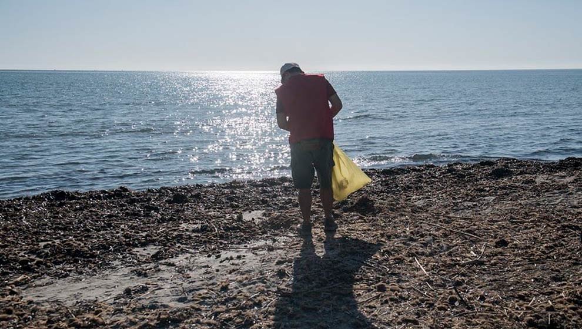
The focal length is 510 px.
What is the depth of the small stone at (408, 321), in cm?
402.0
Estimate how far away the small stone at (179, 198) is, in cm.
934.4
